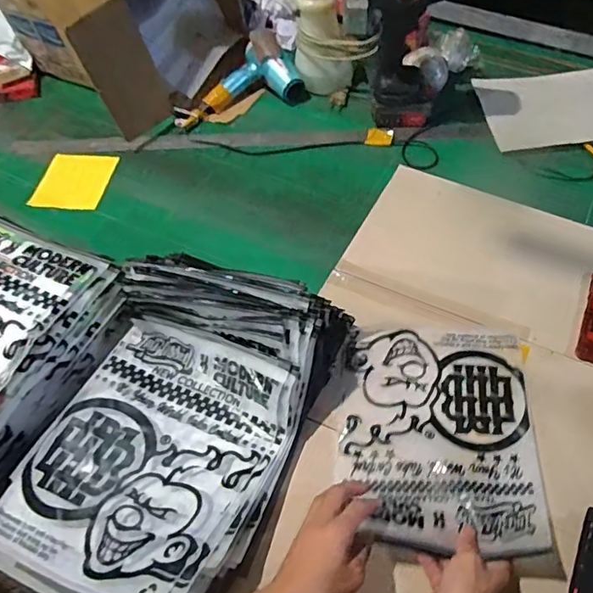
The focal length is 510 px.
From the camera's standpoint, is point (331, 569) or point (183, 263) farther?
point (183, 263)

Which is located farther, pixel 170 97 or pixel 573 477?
pixel 170 97

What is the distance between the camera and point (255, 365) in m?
0.638

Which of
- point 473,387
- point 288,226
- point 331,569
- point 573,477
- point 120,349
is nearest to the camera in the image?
point 331,569

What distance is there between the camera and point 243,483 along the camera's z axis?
0.586 m

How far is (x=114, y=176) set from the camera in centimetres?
99.4

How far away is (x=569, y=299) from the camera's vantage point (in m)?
0.711

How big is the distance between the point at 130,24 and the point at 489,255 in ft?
2.309

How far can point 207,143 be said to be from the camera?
1.026 m

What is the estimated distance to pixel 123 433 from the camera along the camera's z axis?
0.645 meters

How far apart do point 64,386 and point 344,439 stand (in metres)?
0.368

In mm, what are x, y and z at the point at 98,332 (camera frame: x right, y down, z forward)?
(-254, 51, 730)

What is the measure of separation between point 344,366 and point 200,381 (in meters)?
0.189

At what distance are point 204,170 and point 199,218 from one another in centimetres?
11.6

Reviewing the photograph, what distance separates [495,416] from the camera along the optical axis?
625mm

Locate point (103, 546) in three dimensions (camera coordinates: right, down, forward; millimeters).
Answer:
(-194, 261, 553)

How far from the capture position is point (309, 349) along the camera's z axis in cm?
61.4

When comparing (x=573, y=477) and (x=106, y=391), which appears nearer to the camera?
(x=573, y=477)

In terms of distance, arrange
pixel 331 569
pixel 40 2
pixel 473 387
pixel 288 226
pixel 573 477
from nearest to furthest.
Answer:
1. pixel 331 569
2. pixel 573 477
3. pixel 473 387
4. pixel 288 226
5. pixel 40 2

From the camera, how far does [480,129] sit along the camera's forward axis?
945mm

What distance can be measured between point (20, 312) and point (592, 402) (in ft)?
2.412

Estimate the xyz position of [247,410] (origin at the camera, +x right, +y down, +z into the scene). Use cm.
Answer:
(-5.6, 14.4, 64.9)

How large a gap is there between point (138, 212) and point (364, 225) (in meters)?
0.379
